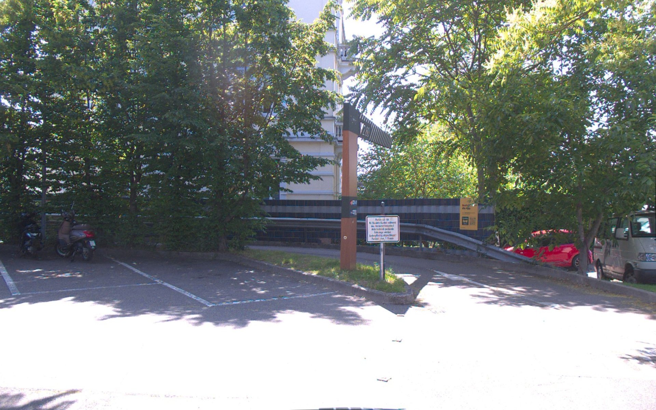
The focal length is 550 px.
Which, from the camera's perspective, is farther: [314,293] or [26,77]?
[26,77]

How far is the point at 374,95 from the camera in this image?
16.3 meters

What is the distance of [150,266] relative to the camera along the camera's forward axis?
1290cm

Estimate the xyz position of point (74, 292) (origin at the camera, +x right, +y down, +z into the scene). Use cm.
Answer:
(-440, 148, 936)

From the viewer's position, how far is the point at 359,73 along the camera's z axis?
583 inches

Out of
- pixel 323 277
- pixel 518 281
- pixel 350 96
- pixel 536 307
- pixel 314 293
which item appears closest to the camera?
pixel 536 307

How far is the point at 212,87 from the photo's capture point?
46.6ft

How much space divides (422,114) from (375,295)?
11.2m

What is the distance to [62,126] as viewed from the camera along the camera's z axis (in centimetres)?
1395

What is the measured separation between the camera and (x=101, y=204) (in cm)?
1477

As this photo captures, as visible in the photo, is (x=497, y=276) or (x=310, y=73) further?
(x=310, y=73)

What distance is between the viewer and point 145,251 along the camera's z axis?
14.6 metres

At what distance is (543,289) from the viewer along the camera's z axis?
10.1m

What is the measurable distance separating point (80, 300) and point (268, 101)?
21.6 feet

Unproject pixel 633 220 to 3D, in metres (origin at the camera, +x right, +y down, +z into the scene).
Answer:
(6.90, 0.41, 12.66)

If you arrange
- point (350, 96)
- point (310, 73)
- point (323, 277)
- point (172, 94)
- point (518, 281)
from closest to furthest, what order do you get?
1. point (323, 277)
2. point (518, 281)
3. point (310, 73)
4. point (172, 94)
5. point (350, 96)

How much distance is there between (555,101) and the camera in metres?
11.2

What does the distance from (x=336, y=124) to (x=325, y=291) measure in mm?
15740

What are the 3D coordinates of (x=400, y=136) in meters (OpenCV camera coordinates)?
(2.21, -2.06, 18.22)

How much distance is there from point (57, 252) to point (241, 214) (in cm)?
520

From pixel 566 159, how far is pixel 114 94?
10.5 meters

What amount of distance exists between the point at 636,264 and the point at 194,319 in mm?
9589

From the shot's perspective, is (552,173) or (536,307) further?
(552,173)
